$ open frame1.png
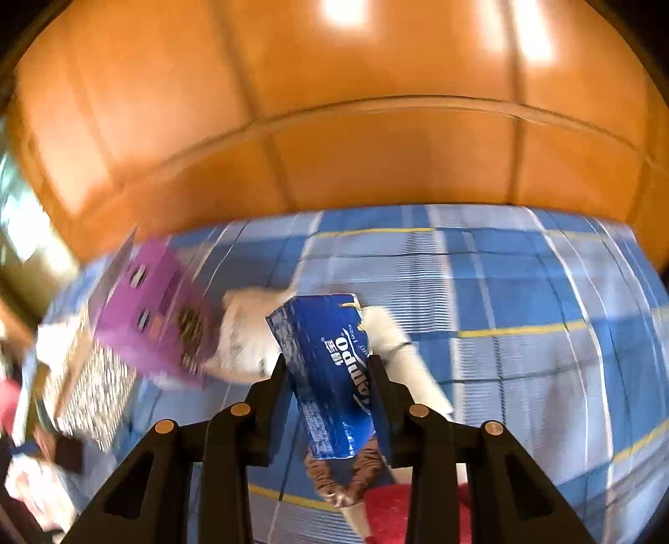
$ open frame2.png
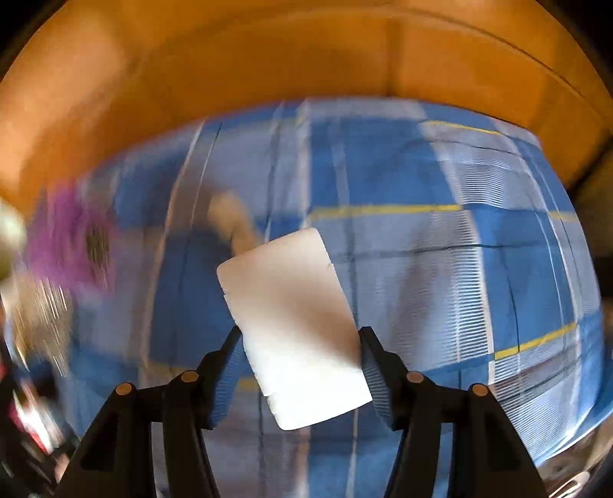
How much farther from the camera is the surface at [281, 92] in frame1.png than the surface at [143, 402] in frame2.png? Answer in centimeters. 21.8cm
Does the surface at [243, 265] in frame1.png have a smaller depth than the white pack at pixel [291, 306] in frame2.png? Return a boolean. false
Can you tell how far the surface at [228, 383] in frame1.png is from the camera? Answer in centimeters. roughly 24.2cm
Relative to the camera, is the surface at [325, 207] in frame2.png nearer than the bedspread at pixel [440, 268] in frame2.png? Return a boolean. false
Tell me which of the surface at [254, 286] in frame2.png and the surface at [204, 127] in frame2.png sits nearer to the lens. the surface at [254, 286] in frame2.png
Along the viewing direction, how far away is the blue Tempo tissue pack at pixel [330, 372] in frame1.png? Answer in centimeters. roughly 10.4cm
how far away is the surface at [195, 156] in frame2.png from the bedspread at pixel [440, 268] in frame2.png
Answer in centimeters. roughly 36.9cm
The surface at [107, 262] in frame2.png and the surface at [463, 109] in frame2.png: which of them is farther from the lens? the surface at [463, 109] in frame2.png
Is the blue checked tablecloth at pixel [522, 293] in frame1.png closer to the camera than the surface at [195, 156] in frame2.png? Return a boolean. true
